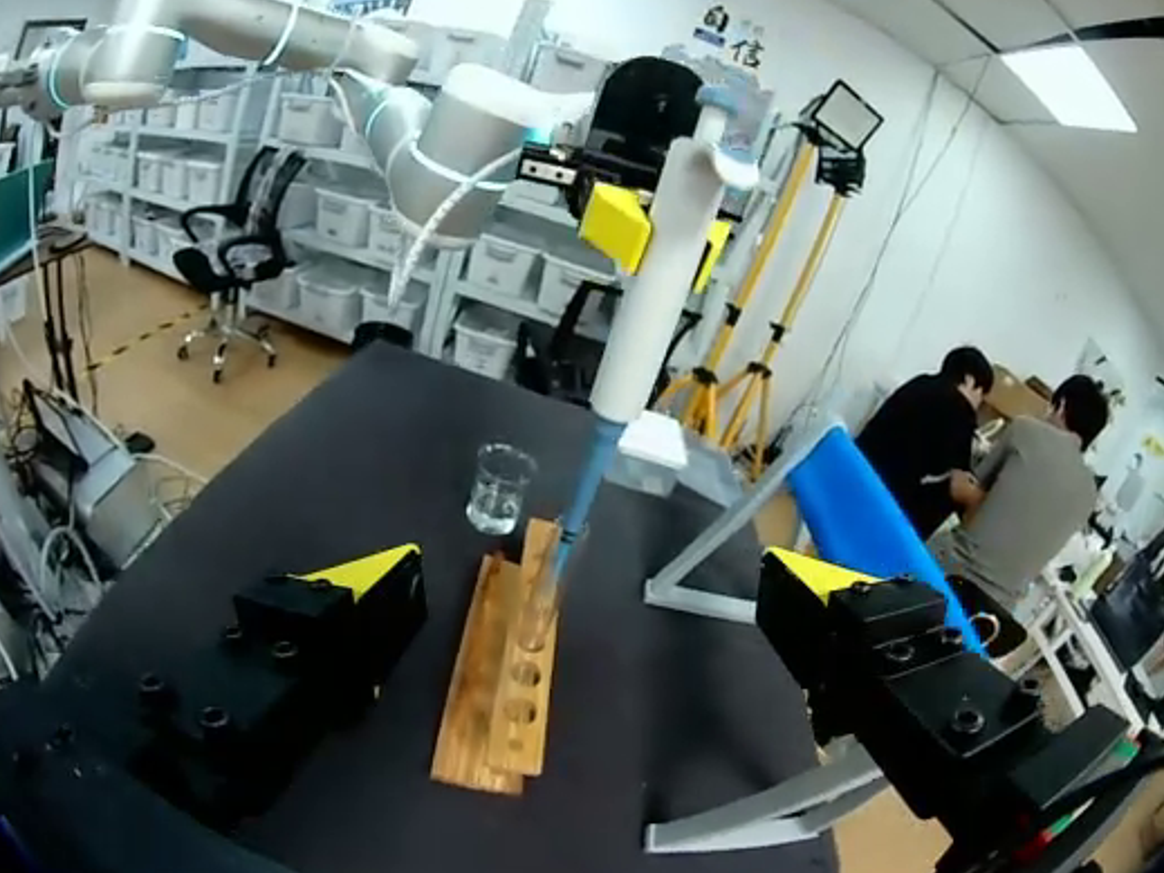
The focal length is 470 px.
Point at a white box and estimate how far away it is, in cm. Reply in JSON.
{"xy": [503, 261], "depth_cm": 186.3}
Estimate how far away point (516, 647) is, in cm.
30.2
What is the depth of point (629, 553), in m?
0.55
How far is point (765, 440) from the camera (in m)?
2.70
